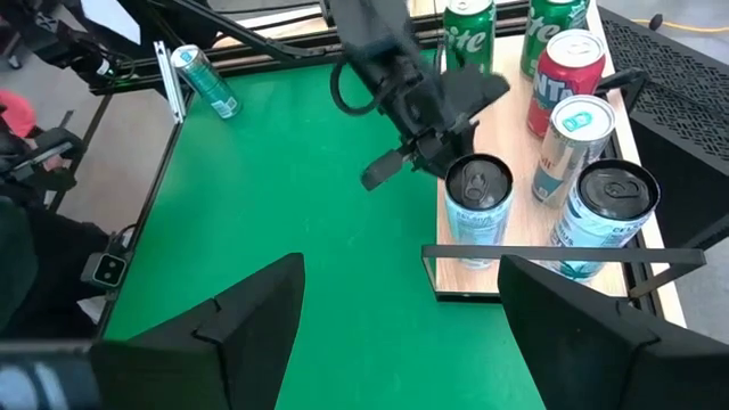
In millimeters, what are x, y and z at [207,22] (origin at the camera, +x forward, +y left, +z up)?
(644, 283, 323)

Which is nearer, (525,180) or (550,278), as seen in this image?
(550,278)

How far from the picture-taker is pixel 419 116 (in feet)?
1.16

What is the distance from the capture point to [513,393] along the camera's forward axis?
398 millimetres

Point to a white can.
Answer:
(477, 213)

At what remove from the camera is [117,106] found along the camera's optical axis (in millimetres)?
2306

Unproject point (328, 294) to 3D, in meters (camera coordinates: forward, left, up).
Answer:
(0.501, 0.054, -0.121)

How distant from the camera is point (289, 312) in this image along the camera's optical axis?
0.308 ft

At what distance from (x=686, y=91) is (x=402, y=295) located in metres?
0.82

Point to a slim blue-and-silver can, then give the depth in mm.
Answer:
(568, 146), 339 mm

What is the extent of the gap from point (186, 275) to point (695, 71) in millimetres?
1128

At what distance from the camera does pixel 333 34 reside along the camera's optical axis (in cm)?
71.5

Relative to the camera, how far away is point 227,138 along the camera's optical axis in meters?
0.69

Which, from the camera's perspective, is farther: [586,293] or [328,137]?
[328,137]

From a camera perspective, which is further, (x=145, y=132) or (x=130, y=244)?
(x=145, y=132)

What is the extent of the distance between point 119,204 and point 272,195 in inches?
68.04

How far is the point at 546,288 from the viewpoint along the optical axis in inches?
3.24

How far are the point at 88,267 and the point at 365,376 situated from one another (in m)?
0.46

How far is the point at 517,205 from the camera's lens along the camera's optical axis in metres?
0.45

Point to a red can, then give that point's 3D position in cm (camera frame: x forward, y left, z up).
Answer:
(564,80), at (38.7, -20.7, 13.2)
